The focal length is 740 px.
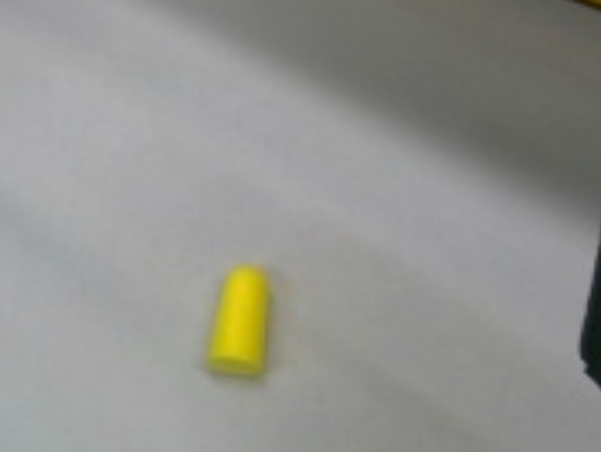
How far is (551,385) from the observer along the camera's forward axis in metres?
0.162

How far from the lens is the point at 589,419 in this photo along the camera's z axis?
158mm

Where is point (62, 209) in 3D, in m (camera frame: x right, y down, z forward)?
(-0.064, -0.005, 0.192)

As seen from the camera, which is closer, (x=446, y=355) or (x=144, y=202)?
(x=446, y=355)

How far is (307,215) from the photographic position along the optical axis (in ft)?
0.607

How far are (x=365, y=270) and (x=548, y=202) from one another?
46 mm

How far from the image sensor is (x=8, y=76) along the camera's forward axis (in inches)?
8.51

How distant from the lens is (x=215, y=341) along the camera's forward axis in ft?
0.540

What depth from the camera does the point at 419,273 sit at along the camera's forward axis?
17.6 cm

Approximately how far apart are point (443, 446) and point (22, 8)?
7.14 inches

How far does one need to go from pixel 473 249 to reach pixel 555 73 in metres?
0.056

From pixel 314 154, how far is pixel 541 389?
76 millimetres

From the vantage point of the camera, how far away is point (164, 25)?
219 mm

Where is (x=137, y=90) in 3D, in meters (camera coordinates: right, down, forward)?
(-0.048, -0.039, 0.208)

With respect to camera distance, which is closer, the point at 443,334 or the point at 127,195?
the point at 443,334

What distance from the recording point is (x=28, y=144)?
0.666 feet

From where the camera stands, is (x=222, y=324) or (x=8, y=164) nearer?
(x=222, y=324)

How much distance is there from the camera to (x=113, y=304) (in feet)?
0.584

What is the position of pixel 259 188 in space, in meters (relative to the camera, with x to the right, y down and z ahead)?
(-0.011, -0.010, 0.190)

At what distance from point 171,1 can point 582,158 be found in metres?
0.126

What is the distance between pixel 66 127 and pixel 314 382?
0.332ft
